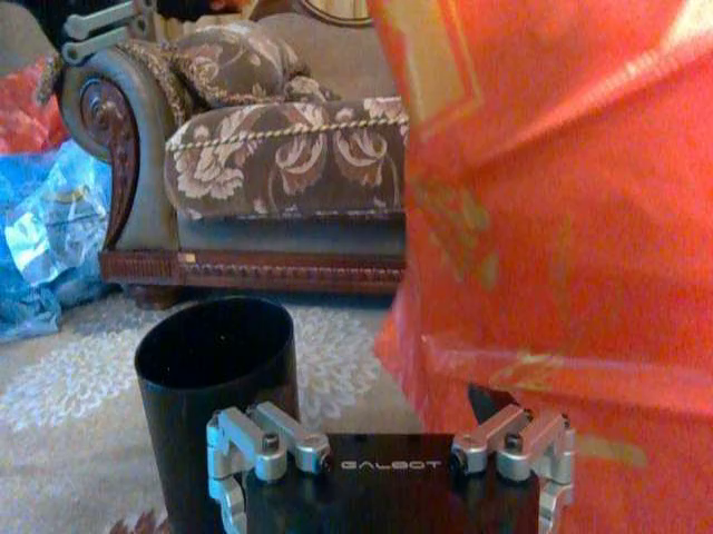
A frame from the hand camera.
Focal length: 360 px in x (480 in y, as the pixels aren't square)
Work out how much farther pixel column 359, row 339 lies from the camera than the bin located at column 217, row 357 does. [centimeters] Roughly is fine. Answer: Approximately 39 centimetres.
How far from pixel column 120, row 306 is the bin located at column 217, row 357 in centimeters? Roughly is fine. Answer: ~80 centimetres
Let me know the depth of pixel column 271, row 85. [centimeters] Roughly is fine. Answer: About 113 centimetres.
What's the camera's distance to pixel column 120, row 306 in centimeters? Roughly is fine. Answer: The depth is 121 centimetres.
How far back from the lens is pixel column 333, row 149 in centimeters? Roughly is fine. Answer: Pixel column 333, row 149 sits about 91 centimetres away.
